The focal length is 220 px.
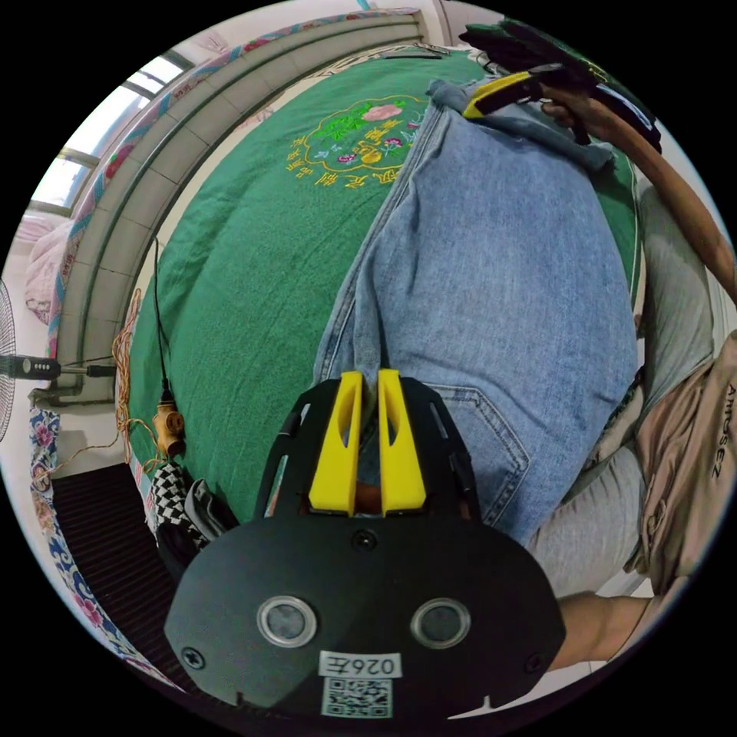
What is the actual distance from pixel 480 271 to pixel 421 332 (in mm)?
99

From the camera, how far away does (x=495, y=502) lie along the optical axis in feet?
0.61

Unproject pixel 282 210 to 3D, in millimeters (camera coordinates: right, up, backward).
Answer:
(-152, 279, -286)

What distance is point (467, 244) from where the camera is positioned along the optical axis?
212 millimetres

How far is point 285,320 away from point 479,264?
25.4 cm

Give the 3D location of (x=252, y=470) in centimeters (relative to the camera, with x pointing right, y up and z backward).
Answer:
(-19.3, -15.4, -30.1)

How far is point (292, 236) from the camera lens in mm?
277

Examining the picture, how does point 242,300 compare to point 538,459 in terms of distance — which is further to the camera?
point 242,300

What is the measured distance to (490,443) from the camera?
197mm

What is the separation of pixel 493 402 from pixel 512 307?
0.339 ft

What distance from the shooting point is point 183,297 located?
36.3 cm

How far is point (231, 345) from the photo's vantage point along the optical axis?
30.8 centimetres

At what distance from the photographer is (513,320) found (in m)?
0.19

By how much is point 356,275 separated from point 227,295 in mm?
245

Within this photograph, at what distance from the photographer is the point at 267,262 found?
289 millimetres

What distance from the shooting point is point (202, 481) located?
0.31 meters

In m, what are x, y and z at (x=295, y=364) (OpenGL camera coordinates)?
(-0.099, 0.015, -0.272)

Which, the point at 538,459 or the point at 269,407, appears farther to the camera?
the point at 269,407

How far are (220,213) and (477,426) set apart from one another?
0.62 m

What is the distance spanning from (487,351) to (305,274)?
24.6cm

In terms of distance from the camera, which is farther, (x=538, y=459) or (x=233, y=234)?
(x=233, y=234)
